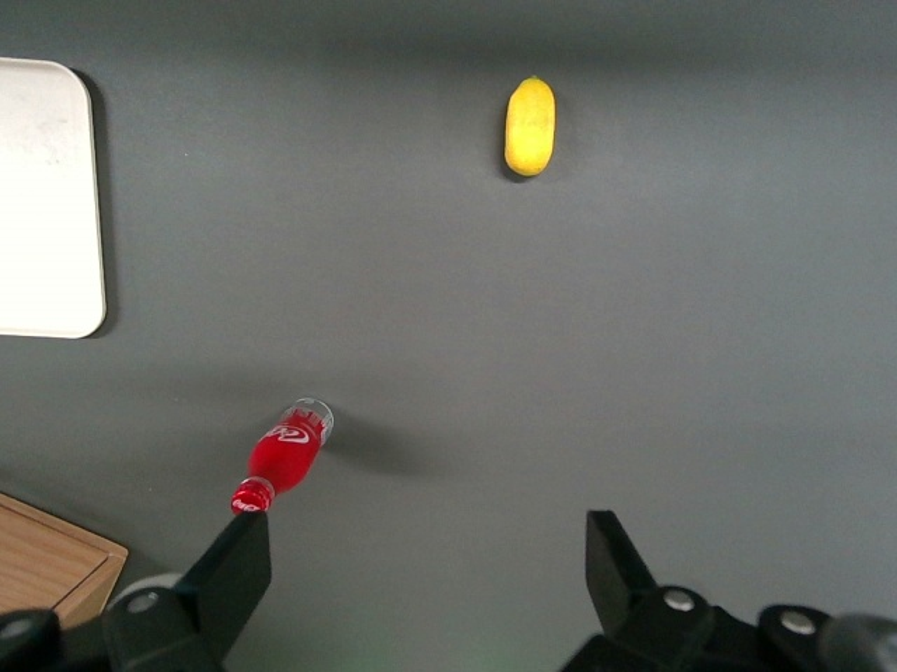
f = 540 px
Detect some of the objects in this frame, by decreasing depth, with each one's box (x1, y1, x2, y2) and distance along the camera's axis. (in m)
1. wooden box: [0, 494, 128, 627], 0.559 m
2. white plastic tray: [0, 59, 105, 337], 0.558 m
3. yellow toy fruit: [505, 77, 555, 176], 0.496 m
4. red soda bottle: [231, 398, 334, 514], 0.471 m

